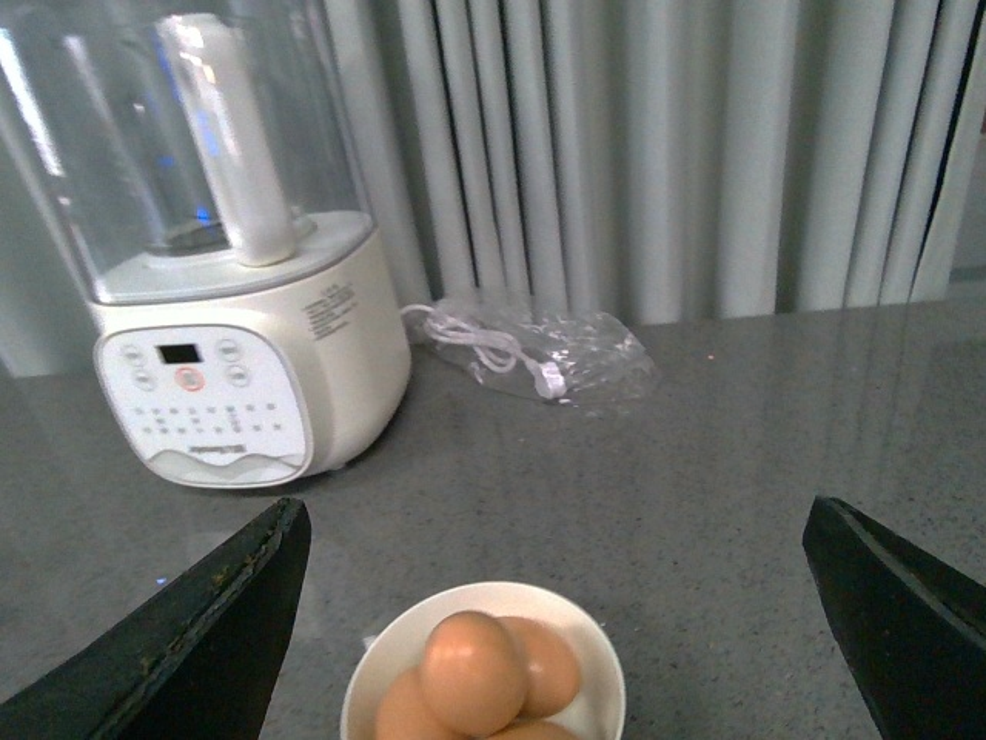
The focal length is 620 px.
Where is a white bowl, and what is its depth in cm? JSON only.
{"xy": [596, 713], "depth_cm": 26.4}
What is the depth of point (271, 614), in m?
0.09
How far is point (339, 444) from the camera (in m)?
0.46
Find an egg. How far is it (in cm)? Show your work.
Location: (473, 671)
Opposite edges: (435, 712), (511, 636)
Apparent size = sqrt((511 - 435)^2 + (712 - 636)^2) = 107 px
True size: about 4.1 cm
Depth = focal length * true size / apparent size = 620 * 4.1 / 107 = 23.8 cm
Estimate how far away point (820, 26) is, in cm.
52.2
